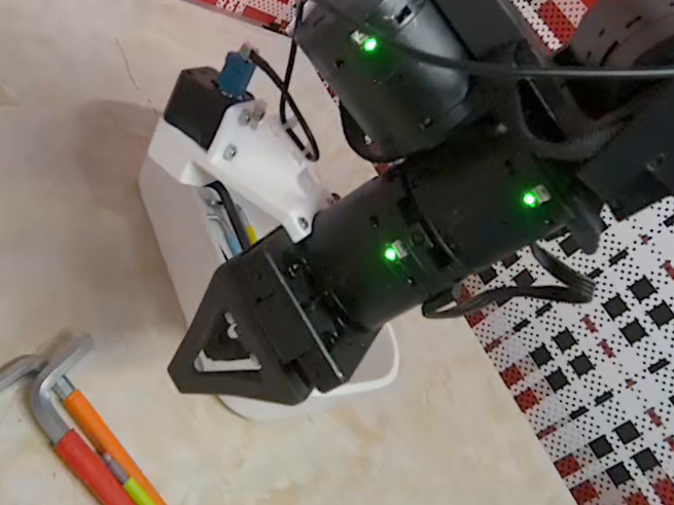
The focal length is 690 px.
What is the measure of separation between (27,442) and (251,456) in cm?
15.6

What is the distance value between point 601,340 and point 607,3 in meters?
0.603

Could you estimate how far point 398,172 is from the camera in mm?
295

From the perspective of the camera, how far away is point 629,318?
80.5 cm

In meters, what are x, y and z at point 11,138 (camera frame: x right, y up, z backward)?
(-0.229, 0.075, -0.459)

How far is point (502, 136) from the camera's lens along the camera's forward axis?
26.4 centimetres

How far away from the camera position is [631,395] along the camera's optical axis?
80.7cm

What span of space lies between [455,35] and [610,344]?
2.129 ft

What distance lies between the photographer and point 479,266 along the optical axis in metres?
0.290

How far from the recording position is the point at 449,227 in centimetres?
28.1

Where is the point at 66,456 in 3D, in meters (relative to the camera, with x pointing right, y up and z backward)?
(-0.145, -0.101, -0.361)

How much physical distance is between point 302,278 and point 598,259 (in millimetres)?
597

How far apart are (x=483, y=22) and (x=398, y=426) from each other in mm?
422

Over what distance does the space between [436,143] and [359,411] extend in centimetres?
34.9

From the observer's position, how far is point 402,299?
0.302 m

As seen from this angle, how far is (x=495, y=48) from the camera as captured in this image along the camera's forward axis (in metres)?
0.246

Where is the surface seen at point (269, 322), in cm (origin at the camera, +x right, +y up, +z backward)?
(-3.1, -2.8, -30.9)

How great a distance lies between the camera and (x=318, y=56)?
251 millimetres
